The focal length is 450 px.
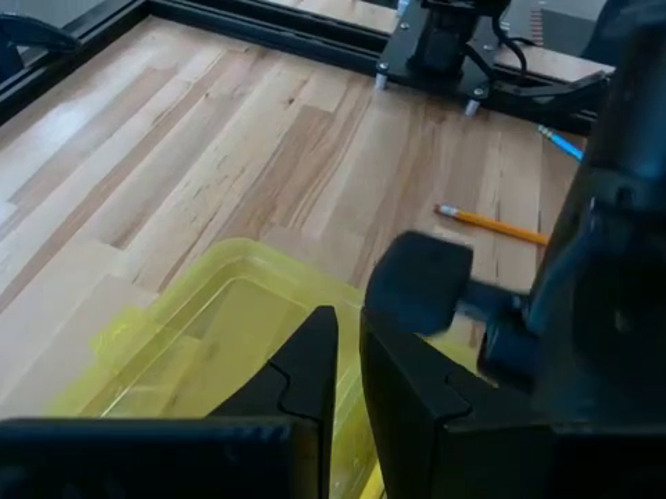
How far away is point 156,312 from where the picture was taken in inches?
12.14

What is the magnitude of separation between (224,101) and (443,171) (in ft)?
0.77

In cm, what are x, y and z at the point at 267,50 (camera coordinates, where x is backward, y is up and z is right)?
(-53.8, 24.0, -8.0)

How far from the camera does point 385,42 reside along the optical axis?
548mm

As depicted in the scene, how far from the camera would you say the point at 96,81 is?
461 mm

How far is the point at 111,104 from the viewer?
0.44m

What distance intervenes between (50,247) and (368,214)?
0.837ft

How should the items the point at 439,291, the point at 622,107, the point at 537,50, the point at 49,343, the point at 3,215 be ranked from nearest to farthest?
the point at 622,107 → the point at 439,291 → the point at 49,343 → the point at 3,215 → the point at 537,50

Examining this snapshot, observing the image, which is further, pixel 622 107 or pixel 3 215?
pixel 3 215

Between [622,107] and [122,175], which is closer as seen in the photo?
[622,107]

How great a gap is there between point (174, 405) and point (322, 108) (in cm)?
33.3

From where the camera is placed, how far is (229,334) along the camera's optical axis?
30.7 cm

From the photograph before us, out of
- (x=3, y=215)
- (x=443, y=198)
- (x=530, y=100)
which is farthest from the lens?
(x=530, y=100)

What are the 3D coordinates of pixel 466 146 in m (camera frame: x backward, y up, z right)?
(-0.471, 0.107, 0.138)

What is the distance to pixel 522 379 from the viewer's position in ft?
0.58

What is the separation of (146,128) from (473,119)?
345mm

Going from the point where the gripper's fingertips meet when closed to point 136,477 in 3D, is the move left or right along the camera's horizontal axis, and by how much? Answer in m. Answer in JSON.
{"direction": "left", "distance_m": 0.021}

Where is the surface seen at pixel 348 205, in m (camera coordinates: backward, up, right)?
(-0.398, 0.038, 0.013)

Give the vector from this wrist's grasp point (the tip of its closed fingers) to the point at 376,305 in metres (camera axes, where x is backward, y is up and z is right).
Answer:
(-0.079, -0.003, 0.013)

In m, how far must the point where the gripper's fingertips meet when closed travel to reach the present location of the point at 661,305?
0.10

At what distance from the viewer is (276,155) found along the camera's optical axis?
16.76 inches

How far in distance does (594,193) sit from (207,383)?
237mm

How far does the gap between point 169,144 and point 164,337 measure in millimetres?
201

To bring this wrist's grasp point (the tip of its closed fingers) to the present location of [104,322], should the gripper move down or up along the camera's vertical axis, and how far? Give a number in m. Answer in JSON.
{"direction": "down", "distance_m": 0.030}

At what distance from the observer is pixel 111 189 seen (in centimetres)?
37.4

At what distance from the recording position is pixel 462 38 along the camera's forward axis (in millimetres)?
480

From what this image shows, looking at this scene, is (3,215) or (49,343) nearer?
(49,343)
